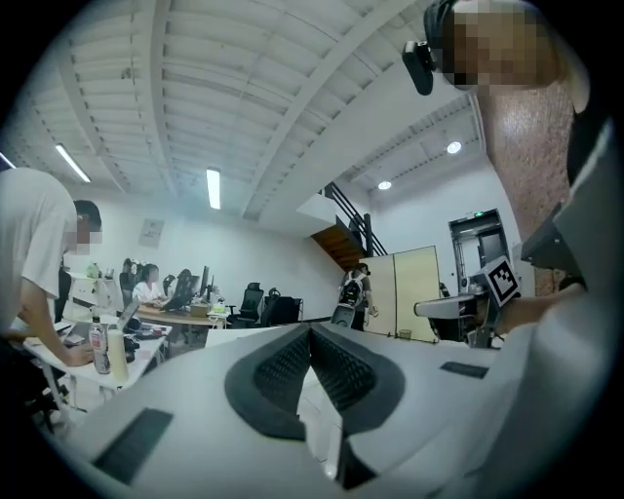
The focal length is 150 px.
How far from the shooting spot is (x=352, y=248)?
4.673m

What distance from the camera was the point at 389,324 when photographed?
298.5 centimetres

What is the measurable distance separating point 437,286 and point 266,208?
4.182 meters

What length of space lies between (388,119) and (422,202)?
635.9 cm

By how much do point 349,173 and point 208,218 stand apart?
20.646ft

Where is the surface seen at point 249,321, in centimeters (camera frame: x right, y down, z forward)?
(-92.9, 109.3, 194.0)

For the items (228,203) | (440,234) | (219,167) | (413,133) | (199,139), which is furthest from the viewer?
(440,234)

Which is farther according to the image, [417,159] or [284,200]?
[417,159]

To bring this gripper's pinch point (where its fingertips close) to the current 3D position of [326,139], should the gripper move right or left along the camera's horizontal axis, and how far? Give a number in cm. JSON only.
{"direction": "right", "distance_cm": 16.7}

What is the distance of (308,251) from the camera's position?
506.6cm

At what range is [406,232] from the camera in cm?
620.1

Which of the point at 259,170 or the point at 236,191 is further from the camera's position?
the point at 236,191

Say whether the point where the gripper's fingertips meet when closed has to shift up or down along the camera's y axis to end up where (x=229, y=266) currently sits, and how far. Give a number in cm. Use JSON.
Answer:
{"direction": "down", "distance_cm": 44.0}

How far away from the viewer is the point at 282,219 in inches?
138.56

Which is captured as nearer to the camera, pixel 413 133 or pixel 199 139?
pixel 199 139

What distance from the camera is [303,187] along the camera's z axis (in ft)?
7.853

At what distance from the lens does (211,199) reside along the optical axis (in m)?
2.404

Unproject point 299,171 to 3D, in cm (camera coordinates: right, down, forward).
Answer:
(-20.3, -122.7, 222.0)

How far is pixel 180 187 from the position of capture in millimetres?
2624

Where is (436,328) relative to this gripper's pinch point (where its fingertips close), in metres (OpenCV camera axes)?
(0.228, 0.103, 0.101)

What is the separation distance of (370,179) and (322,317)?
273.48 inches

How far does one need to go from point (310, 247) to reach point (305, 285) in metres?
1.338

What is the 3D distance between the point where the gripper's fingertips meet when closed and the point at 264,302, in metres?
4.020

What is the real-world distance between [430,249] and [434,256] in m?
0.164

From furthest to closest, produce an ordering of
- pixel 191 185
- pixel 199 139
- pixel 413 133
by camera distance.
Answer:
pixel 413 133, pixel 191 185, pixel 199 139

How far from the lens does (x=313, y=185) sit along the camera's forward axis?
227.1cm

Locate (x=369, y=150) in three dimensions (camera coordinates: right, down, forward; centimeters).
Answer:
(65.9, -112.7, 148.1)
